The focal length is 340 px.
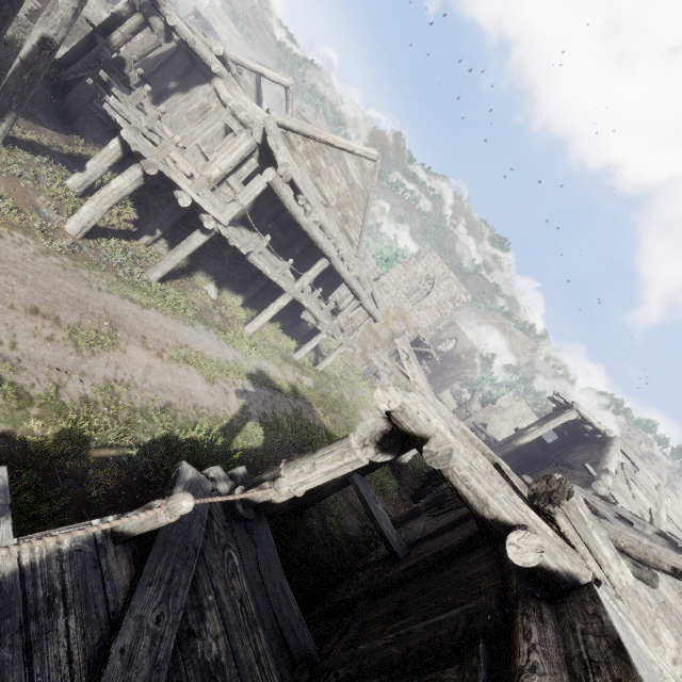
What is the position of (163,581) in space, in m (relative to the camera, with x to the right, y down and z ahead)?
(-1.58, 2.14, 3.04)

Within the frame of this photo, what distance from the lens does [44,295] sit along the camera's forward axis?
644cm

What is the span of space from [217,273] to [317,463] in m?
11.9

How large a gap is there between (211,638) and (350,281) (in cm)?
1419

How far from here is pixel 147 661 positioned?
257 cm

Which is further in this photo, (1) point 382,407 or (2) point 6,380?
(2) point 6,380

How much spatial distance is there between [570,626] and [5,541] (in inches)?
165

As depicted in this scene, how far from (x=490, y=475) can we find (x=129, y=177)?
987 cm

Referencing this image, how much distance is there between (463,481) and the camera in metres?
3.64

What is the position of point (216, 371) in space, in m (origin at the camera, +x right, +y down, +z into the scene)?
(-3.62, 0.89, 9.95)

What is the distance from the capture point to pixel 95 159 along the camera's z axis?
9.59 m

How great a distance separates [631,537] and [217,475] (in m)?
7.91

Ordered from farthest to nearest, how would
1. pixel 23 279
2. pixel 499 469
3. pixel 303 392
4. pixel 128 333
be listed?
pixel 303 392
pixel 128 333
pixel 23 279
pixel 499 469

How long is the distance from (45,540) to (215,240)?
490 inches

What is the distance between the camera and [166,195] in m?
11.8

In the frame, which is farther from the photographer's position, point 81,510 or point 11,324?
point 11,324

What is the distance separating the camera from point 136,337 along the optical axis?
8.00m

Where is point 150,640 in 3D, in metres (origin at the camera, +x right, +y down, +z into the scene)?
(-1.49, 2.36, 2.68)

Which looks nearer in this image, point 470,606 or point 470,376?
point 470,606

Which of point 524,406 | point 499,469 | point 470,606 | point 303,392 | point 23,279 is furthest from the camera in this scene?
point 524,406

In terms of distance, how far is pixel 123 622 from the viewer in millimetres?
2609

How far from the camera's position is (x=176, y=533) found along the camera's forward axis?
3.43 metres

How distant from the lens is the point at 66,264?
7555mm
